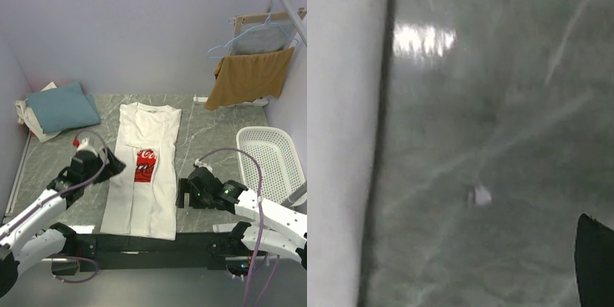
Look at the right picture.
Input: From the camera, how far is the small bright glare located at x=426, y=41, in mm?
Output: About 184 millimeters.
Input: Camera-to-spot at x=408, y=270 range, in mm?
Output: About 224 millimeters.
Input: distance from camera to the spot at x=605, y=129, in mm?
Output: About 178 millimeters.
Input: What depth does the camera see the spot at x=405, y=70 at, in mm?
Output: About 190 millimeters.
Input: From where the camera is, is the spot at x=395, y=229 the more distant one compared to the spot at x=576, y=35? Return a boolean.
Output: True
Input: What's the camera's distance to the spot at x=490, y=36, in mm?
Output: About 177 millimeters.
